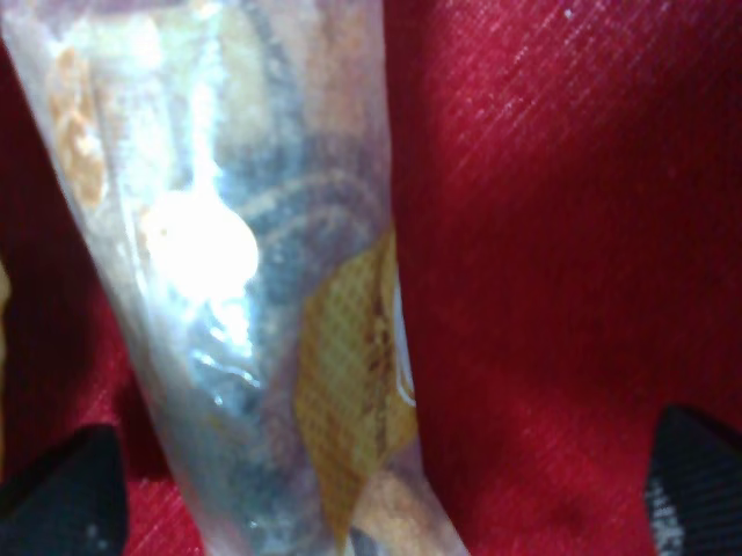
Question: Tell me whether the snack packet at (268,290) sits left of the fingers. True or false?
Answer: True

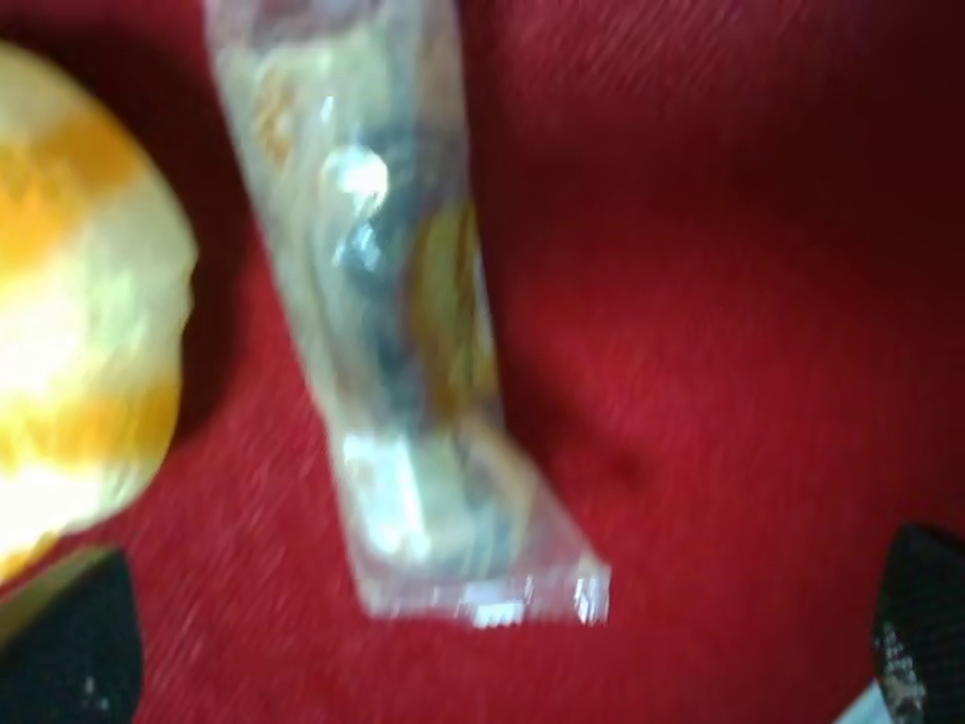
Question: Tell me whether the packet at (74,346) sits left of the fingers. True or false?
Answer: True

